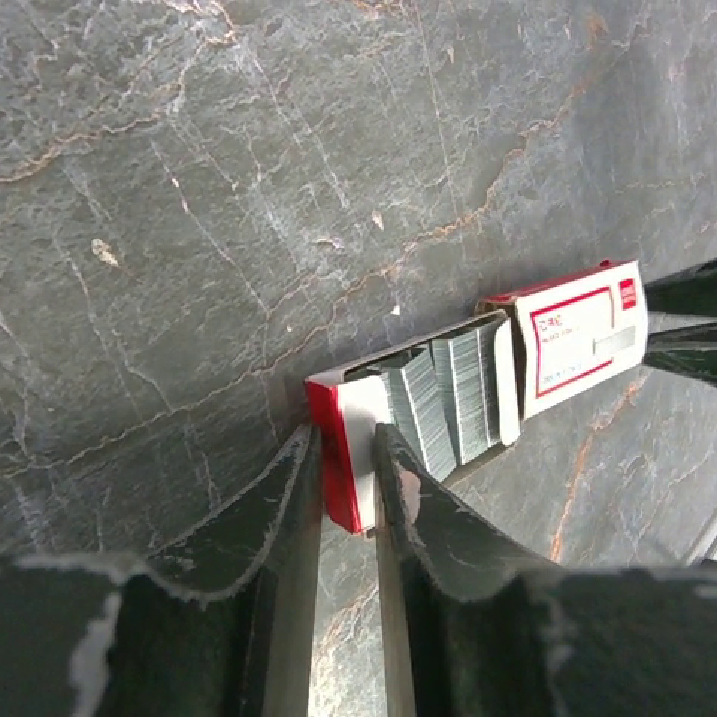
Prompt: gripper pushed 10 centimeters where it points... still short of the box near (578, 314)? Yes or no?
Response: No.

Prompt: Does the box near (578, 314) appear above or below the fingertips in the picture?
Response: Above.

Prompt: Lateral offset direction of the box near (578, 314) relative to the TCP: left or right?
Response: right

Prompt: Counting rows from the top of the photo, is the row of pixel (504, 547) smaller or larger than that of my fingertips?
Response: Larger.

